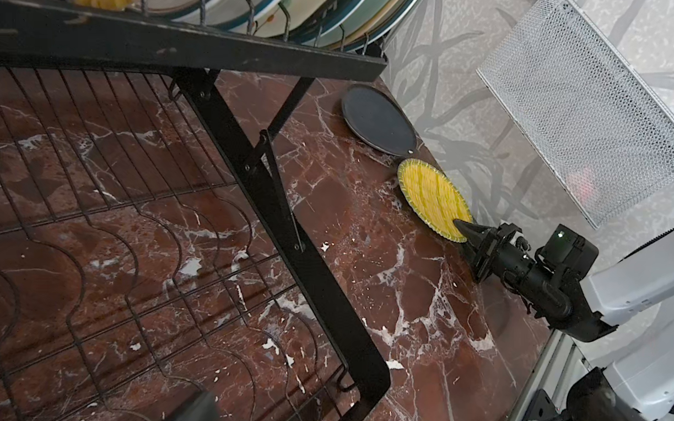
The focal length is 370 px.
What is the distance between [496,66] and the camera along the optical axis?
649 mm

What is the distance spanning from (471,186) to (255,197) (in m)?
0.553

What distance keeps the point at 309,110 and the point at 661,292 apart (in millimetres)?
554

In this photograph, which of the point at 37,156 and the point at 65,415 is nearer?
the point at 65,415

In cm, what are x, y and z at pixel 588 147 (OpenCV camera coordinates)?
(45.4, -10.6, 59.7)

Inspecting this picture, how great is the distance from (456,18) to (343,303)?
2.214 feet

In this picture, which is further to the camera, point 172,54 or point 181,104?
point 181,104

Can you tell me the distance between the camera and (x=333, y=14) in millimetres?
204

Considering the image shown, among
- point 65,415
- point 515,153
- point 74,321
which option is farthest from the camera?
point 515,153

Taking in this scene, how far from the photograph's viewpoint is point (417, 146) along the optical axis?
2.563 feet

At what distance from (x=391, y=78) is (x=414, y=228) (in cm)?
45.0

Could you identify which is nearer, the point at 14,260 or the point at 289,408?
the point at 14,260

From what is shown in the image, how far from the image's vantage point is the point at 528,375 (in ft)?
1.868

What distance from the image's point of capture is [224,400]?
33.3 centimetres

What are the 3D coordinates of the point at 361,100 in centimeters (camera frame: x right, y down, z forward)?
(5.3, -20.0, 71.7)

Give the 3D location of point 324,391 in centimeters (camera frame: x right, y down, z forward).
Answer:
(-0.9, 16.8, 38.1)

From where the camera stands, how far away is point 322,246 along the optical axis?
1.578 ft

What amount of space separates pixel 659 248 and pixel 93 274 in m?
0.594

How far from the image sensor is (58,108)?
400 millimetres

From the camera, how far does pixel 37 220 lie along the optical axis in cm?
33.9

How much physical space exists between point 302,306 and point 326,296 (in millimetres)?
50

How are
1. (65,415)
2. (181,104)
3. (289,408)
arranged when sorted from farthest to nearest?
1. (181,104)
2. (289,408)
3. (65,415)

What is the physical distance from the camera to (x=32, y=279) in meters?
0.316
